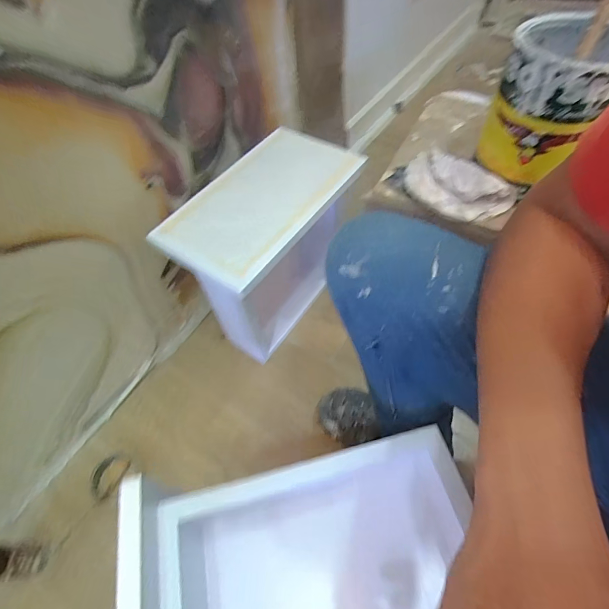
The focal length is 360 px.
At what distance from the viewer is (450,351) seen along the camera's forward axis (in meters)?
0.33

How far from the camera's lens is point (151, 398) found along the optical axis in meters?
0.79

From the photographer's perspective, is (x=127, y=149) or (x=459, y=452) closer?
(x=127, y=149)

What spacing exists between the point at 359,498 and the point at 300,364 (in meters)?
0.38

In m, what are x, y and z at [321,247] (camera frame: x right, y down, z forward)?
(0.043, -0.142, 0.907)

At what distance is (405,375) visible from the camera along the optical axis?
0.38 meters

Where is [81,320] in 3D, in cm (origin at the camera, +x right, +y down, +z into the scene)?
(-39.2, 2.9, 63.7)

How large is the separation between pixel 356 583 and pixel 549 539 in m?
0.32

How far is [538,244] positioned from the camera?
0.935 feet

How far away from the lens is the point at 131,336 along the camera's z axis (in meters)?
0.73

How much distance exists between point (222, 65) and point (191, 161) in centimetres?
16.8

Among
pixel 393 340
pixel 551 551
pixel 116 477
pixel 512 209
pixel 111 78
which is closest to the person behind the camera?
pixel 551 551

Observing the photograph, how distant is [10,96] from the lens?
0.42 meters

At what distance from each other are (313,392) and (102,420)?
0.44 meters

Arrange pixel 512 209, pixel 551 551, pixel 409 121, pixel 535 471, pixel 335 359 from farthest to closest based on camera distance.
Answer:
pixel 409 121
pixel 335 359
pixel 512 209
pixel 535 471
pixel 551 551

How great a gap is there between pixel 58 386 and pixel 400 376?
1.973 feet

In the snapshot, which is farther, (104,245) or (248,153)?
(248,153)

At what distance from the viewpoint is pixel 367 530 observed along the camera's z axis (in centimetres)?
44.5

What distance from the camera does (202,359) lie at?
840 mm

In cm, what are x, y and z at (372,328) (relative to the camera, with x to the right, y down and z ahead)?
(6.6, 2.4, 35.1)

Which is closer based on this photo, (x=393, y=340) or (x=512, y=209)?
(x=393, y=340)

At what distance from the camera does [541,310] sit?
259mm

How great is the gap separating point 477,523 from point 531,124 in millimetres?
508
